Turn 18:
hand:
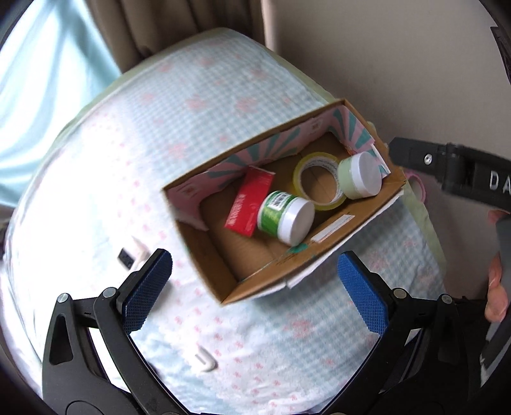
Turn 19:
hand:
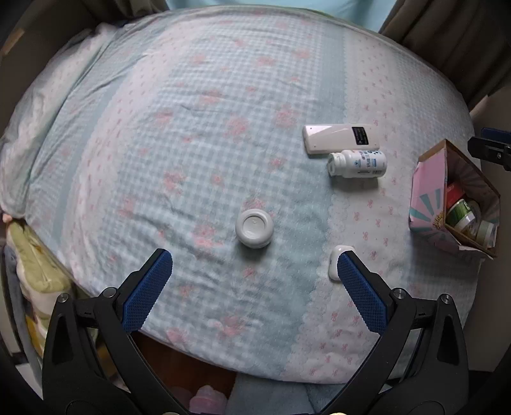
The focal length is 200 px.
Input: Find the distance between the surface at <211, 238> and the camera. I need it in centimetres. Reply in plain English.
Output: The depth is 30.5 cm.
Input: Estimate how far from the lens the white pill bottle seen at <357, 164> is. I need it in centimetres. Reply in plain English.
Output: 28.7 cm.
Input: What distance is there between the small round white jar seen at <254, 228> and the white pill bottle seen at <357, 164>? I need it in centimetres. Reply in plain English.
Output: roughly 19.4 cm
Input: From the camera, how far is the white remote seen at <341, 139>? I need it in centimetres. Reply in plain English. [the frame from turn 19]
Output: The white remote seen at <341, 139> sits about 32.4 cm away.
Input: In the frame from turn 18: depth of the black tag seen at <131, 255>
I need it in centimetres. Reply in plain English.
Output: The black tag seen at <131, 255> sits about 30.2 cm away.
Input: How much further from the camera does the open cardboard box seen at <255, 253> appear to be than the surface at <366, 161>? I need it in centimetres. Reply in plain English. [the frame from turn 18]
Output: 5.2 cm behind.
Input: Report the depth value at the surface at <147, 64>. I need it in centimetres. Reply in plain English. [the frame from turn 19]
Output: The camera is 41.0 cm from the surface at <147, 64>.
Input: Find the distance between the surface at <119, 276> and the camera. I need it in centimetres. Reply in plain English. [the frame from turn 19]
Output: Approximately 28.8 cm.
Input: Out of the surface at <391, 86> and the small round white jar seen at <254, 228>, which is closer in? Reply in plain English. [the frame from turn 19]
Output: That would be the small round white jar seen at <254, 228>.
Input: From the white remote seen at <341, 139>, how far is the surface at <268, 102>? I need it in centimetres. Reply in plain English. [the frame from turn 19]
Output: It comes to 15.9 cm.
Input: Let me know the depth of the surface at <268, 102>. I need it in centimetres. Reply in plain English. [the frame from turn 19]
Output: 36.1 cm, roughly.
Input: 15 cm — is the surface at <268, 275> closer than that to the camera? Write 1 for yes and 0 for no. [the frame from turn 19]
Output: 0
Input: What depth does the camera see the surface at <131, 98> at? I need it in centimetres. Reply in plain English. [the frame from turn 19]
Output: Roughly 38.0 cm from the viewpoint.
